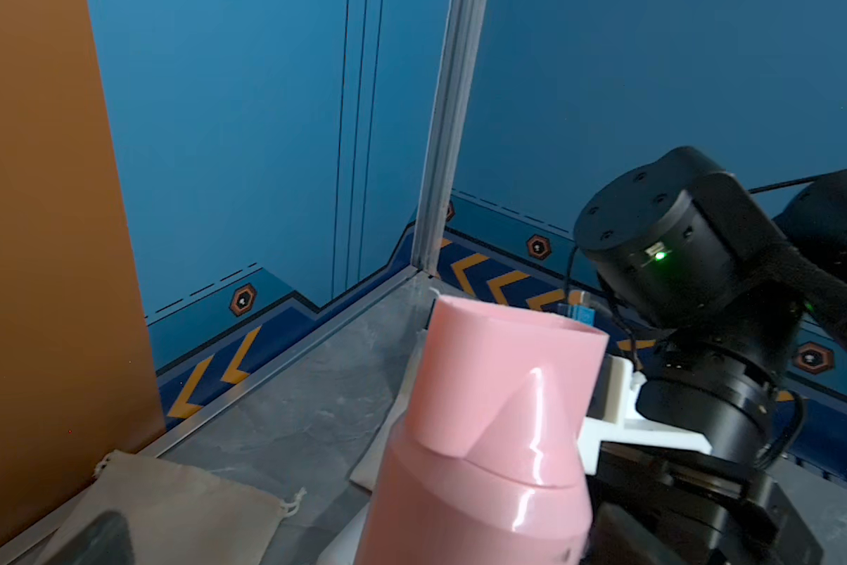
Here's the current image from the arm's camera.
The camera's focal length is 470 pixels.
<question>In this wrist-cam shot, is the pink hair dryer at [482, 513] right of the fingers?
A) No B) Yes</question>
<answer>B</answer>
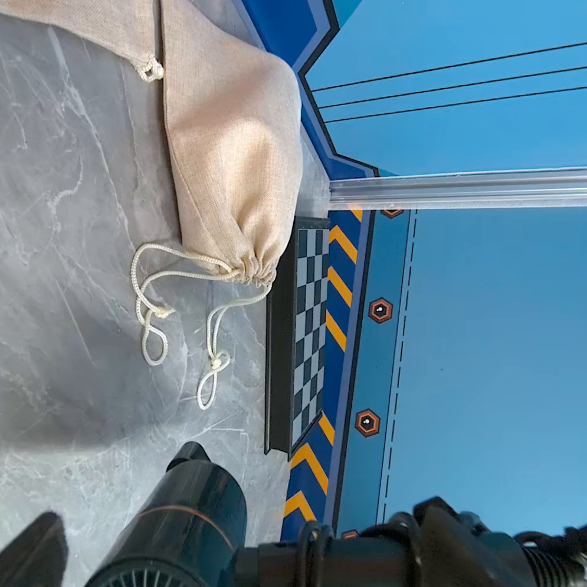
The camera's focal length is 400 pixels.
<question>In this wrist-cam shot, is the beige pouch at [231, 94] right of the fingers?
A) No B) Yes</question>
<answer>A</answer>
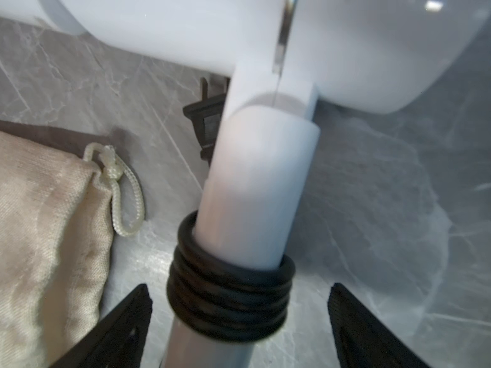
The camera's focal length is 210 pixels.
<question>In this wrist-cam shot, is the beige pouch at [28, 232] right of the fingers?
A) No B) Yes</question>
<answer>A</answer>
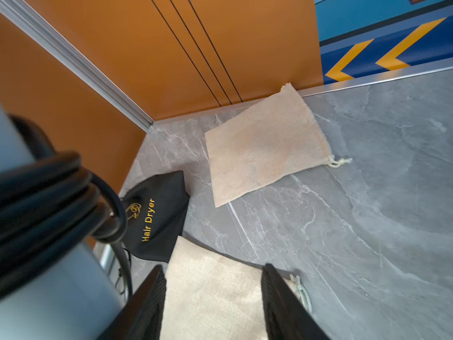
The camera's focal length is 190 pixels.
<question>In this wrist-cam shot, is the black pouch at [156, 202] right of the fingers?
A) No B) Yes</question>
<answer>A</answer>
